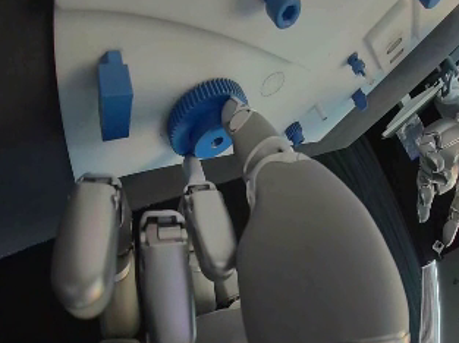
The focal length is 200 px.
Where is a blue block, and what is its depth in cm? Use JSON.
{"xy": [115, 94], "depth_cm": 5.7}
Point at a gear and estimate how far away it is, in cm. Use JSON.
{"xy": [206, 117], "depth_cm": 11.8}
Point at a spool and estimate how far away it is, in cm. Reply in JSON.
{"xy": [282, 3], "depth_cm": 6.1}
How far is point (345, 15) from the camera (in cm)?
10.3
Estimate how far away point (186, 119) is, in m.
0.11
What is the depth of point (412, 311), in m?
1.42
